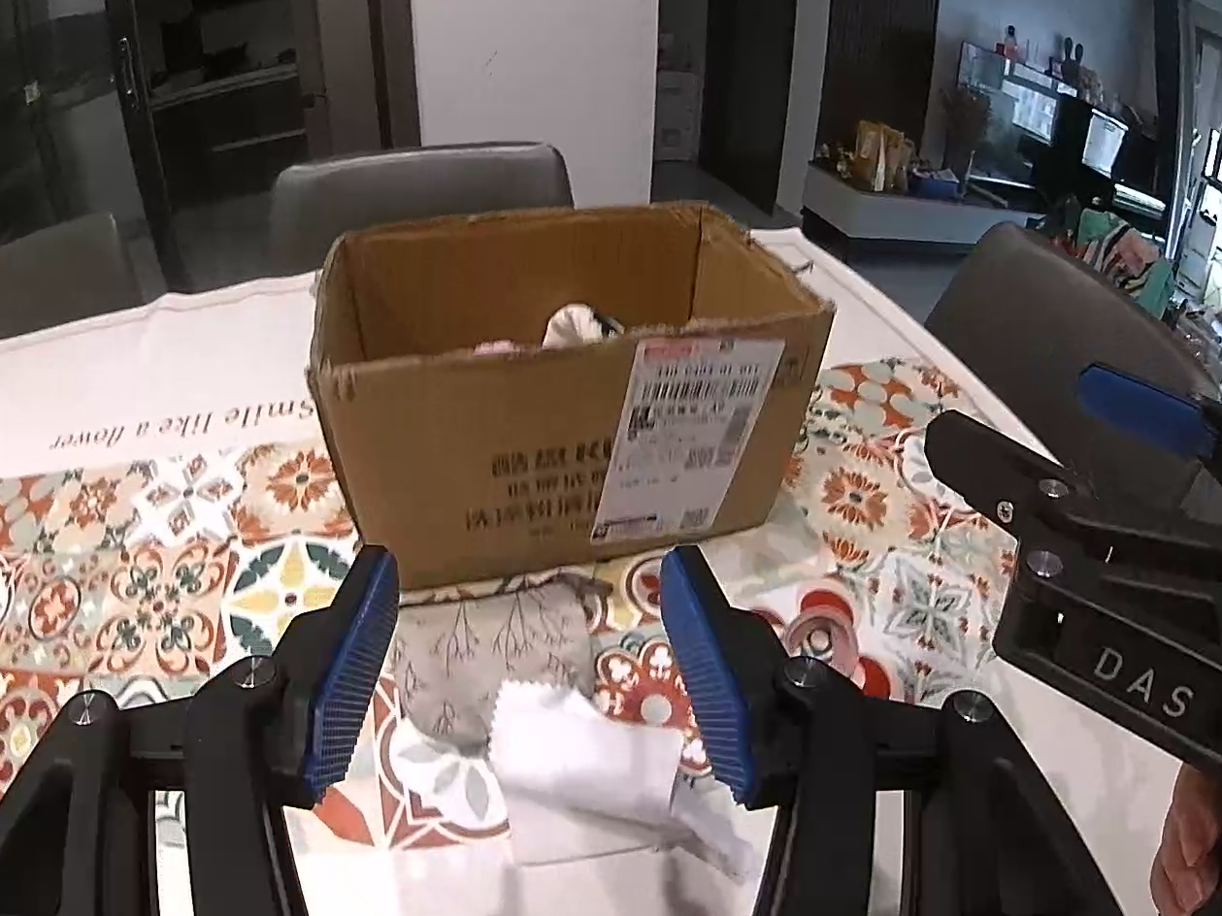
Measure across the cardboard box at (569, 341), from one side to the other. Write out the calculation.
True size ≈ 20.2 cm
Edges: (551, 211), (601, 557)
Size in pixels = √((601 - 551)² + (557 - 211)²) = 350 px
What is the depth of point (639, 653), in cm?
28.1
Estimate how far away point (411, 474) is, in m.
0.253
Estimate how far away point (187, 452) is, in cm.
40.4
